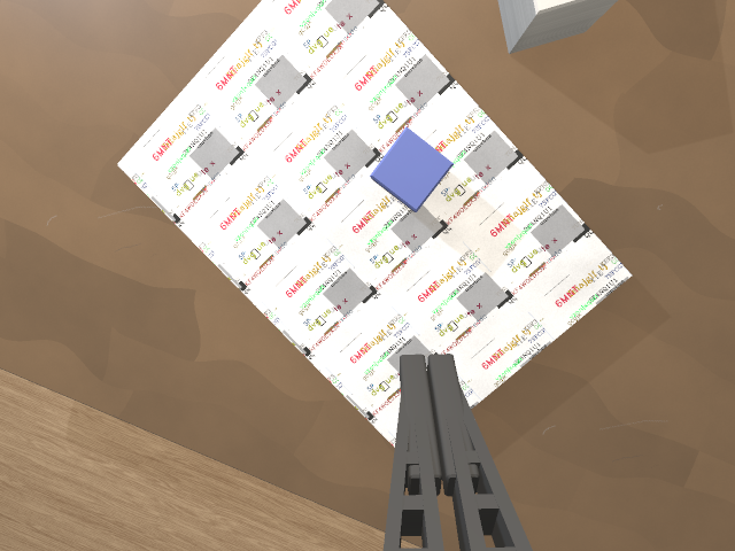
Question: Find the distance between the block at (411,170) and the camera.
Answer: Depth: 19.5 cm.

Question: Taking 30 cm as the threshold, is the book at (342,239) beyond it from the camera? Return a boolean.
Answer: False

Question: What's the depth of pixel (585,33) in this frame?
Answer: 22.5 cm from the camera.

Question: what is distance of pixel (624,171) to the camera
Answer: Pixel (624,171) sits about 23.3 cm away.

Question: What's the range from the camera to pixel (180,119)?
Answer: Close to 22.6 cm.

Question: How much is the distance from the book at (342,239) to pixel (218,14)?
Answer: Roughly 14.2 cm.

